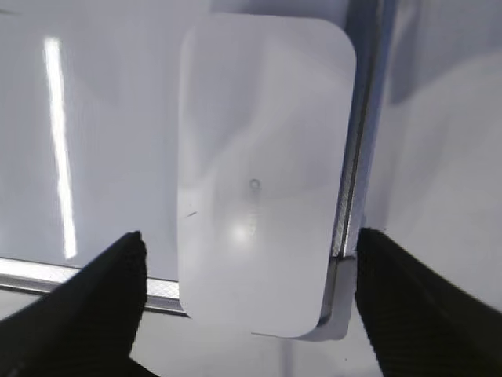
**Question:** What's the remaining forward stroke to the eraser at (263, 173), in centimetres? Digits only.
**Answer:** 3

